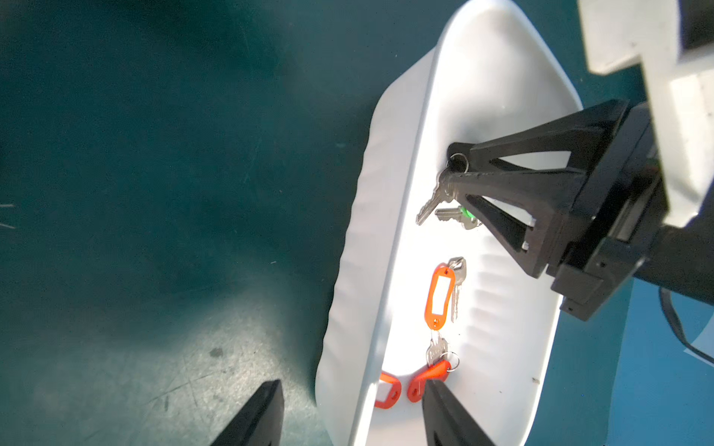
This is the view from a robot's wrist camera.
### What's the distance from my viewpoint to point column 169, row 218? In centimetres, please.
11.1 cm

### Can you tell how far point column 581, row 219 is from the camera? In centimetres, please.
10.7 cm

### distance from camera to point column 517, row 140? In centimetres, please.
14.3 cm

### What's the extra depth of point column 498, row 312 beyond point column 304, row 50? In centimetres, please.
6.4 cm

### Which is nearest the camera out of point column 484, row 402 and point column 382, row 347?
point column 382, row 347

